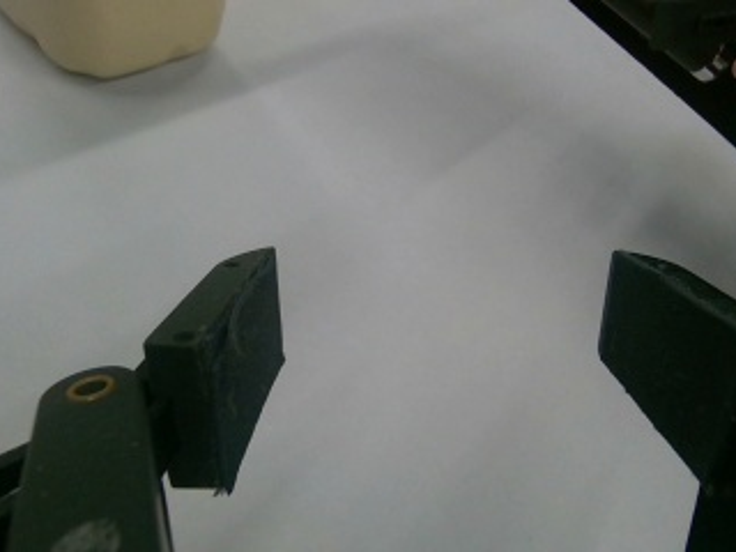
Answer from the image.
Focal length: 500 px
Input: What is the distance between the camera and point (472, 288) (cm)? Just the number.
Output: 24.7
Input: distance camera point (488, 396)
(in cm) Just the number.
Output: 21.9
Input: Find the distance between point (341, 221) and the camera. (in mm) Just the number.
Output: 236
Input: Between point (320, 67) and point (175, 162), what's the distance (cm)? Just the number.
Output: 11.1
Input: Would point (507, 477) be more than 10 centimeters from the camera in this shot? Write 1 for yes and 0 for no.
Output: 1
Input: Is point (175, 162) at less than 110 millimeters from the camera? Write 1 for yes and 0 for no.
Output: 0
